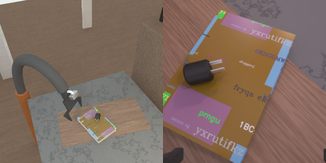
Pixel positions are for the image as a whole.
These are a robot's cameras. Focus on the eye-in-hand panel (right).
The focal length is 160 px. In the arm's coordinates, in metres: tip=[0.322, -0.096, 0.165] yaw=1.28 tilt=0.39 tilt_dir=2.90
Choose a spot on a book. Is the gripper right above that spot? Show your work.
Book: at (231, 91)
Going straight down, the gripper lands at: (254, 153)
Error right in the image ≈ -0.032 m
Error up in the image ≈ 0.078 m
Image right, in the arm's axes = (cos(yaw), sin(yaw)) = (cos(1.28), sin(1.28)) = (0.287, 0.958)
Image up, in the arm's axes = (-sin(yaw), cos(yaw)) = (-0.958, 0.287)
Move = error right × image right + error up × image up = -0.032 × (0.287, 0.958) + 0.078 × (-0.958, 0.287) = (-0.084, -0.008) m
Goal = tip + move = (0.322, -0.096) + (-0.084, -0.008) = (0.238, -0.104) m
Length of the move = √((-0.084)² + (-0.008)²) = 0.084 m
Lined up (within 0.02 m)? 0.084 ≥ 0.02, so no
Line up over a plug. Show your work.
Plug: at (200, 71)
Going straight down, the gripper lands at: (254, 153)
Error right in the image ≈ -0.068 m
Error up in the image ≈ 0.094 m
Image right, in the arm's axes = (cos(yaw), sin(yaw)) = (cos(1.28), sin(1.28)) = (0.287, 0.958)
Image up, in the arm's axes = (-sin(yaw), cos(yaw)) = (-0.958, 0.287)
Move = error right × image right + error up × image up = -0.068 × (0.287, 0.958) + 0.094 × (-0.958, 0.287) = (-0.110, -0.038) m
Goal = tip + move = (0.322, -0.096) + (-0.110, -0.038) = (0.212, -0.134) m
Length of the move = √((-0.110)² + (-0.038)²) = 0.116 m
Lined up to begin with (within 0.02 m)? 0.116 ≥ 0.02, so no
